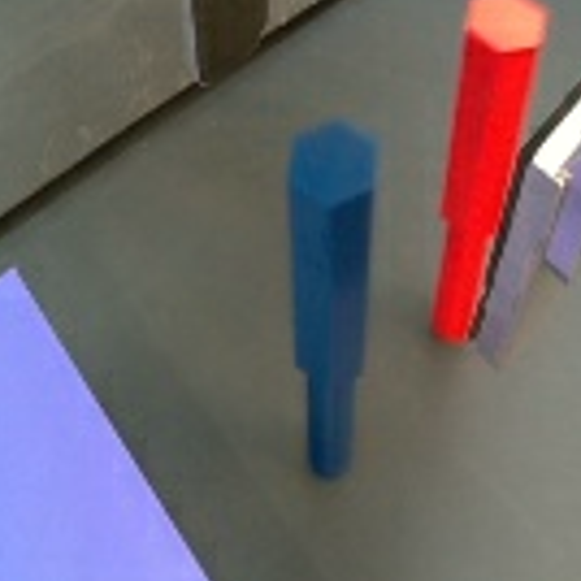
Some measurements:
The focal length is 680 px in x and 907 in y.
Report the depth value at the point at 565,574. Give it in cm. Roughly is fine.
Approximately 21 cm.
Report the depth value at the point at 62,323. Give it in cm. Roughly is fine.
Approximately 27 cm.
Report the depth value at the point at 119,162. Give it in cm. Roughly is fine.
Approximately 31 cm.
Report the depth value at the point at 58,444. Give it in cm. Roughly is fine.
Approximately 18 cm.
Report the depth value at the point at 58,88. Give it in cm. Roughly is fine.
Approximately 30 cm.
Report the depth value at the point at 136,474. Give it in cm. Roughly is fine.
Approximately 17 cm.
